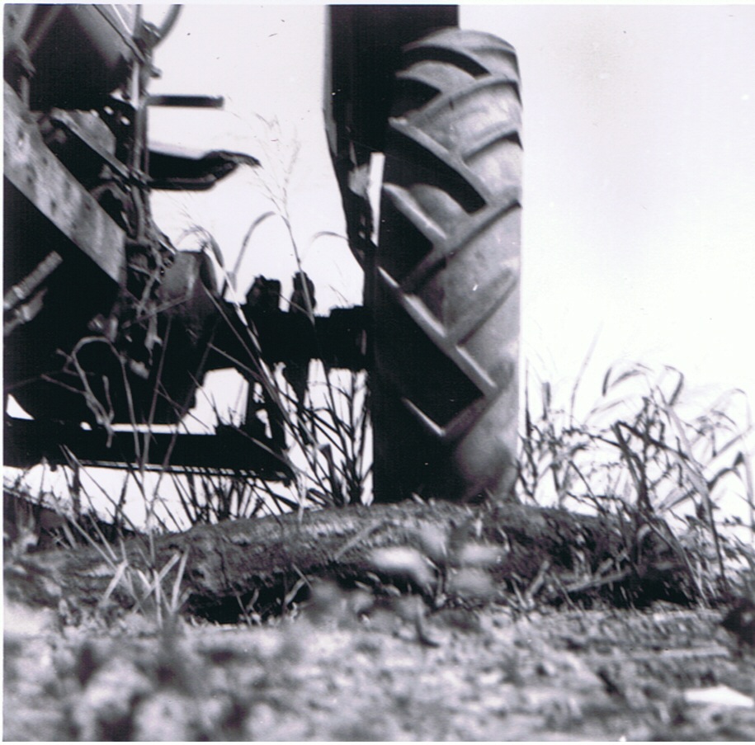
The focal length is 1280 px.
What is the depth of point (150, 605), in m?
2.77
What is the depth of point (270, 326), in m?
3.92
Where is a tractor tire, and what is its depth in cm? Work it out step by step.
Position in the image: (448, 273)
Edge pixels: (438, 497), (455, 29)
Span in the image = sqrt((455 - 438)^2 + (497 - 29)^2) = 468 px
Actual span ≈ 124.0 cm
Depth = focal length * actual span / span in the image = 1280 * 124.0 / 468 = 339.1 cm
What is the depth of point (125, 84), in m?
4.28
